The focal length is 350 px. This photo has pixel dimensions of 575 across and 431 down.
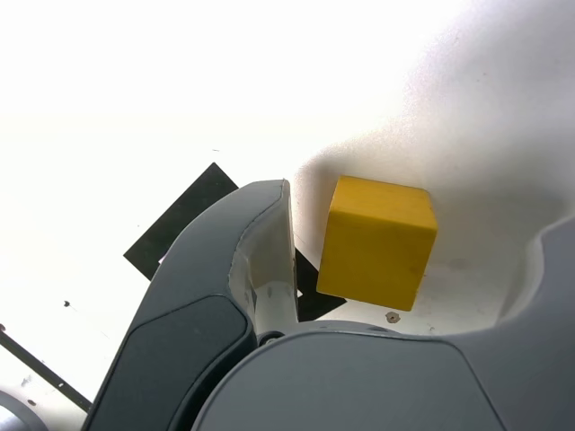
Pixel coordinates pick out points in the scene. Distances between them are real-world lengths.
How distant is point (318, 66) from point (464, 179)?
81mm

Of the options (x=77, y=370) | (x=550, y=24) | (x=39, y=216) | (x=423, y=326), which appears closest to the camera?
(x=550, y=24)

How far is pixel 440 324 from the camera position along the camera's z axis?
0.625 ft

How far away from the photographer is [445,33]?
13.4 cm

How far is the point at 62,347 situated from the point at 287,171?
0.255 metres

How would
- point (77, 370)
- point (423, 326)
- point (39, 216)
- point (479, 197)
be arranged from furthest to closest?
point (77, 370) → point (39, 216) → point (423, 326) → point (479, 197)

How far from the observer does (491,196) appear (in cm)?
15.5

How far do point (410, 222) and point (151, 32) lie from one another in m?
0.142

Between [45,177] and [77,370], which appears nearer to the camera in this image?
[45,177]

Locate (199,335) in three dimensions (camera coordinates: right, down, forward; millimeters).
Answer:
(-17, 23, 67)

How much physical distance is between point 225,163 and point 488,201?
0.414 ft

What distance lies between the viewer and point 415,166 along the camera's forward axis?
0.518ft

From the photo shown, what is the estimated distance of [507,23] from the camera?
128 mm

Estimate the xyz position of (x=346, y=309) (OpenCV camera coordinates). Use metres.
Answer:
(0.035, 0.054, 0.202)

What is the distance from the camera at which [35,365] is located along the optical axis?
0.311 m

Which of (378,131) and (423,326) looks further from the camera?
(423,326)

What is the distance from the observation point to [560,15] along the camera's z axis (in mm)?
124

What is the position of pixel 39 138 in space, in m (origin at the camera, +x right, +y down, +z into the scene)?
(-0.143, -0.045, 0.202)

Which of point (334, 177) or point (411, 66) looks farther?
point (334, 177)

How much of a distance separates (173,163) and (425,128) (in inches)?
4.95

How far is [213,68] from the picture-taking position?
0.528 feet

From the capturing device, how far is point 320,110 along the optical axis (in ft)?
0.517

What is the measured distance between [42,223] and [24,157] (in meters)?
0.045
